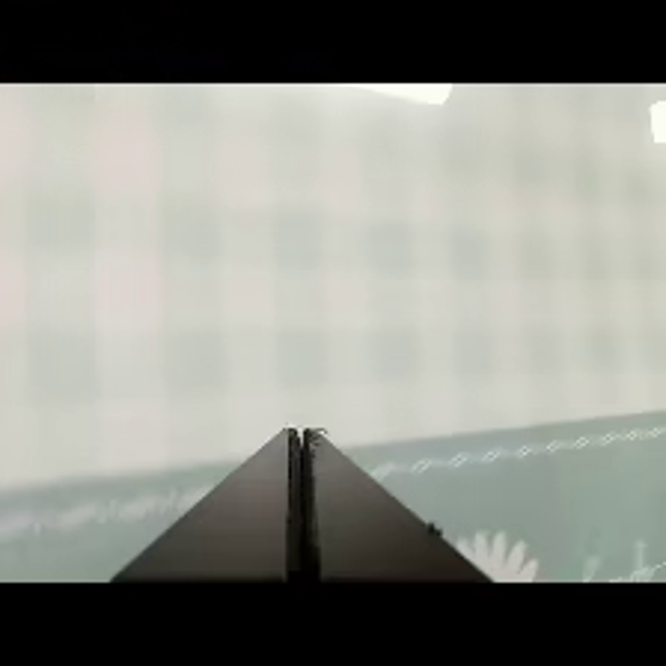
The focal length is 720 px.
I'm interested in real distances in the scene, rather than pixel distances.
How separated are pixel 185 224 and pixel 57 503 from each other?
0.18 metres

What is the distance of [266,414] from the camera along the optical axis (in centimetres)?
45.0

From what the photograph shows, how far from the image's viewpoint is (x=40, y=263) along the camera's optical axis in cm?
39.2

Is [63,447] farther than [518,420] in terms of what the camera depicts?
No

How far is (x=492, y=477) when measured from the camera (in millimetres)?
536

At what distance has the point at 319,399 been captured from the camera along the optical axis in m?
0.47

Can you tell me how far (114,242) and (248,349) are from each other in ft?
0.34

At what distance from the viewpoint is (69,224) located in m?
0.40

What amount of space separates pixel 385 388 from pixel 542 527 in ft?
0.59

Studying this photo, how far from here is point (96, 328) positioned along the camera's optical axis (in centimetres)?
40.3

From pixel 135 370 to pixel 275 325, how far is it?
0.09 meters

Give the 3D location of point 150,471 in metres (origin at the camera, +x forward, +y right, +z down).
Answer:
(0.411, -0.092, 0.073)

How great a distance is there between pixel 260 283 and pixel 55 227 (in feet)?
0.42

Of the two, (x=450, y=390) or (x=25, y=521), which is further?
(x=450, y=390)

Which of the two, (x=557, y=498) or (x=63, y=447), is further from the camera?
(x=557, y=498)

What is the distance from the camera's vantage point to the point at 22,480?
37.6cm

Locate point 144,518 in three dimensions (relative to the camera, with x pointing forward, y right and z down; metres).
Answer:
(0.406, -0.094, 0.099)

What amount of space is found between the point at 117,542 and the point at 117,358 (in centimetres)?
10.3

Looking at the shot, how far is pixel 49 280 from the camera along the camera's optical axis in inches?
15.48

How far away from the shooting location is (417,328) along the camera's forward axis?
0.50 metres

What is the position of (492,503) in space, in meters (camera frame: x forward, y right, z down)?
(0.534, 0.136, 0.119)
